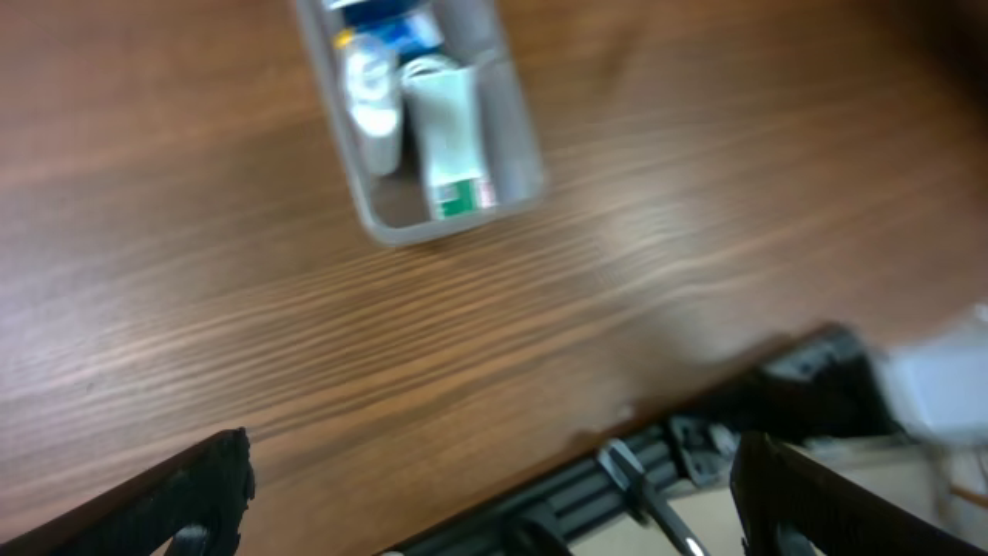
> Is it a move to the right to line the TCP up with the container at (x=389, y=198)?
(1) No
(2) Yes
1
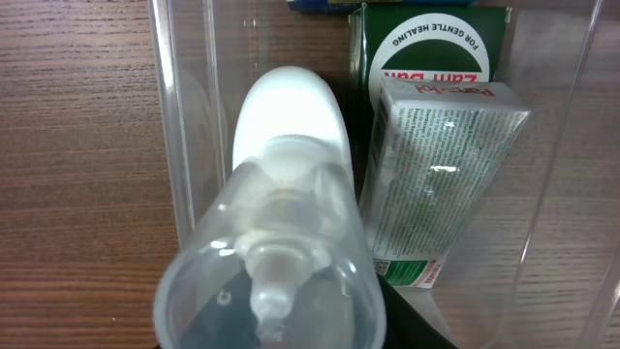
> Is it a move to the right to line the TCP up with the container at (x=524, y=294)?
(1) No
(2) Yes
2
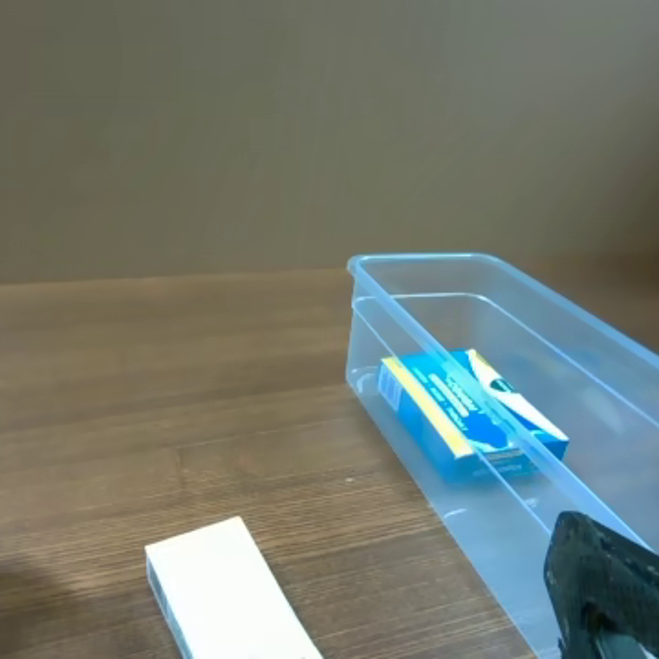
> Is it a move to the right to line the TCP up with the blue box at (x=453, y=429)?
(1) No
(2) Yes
2
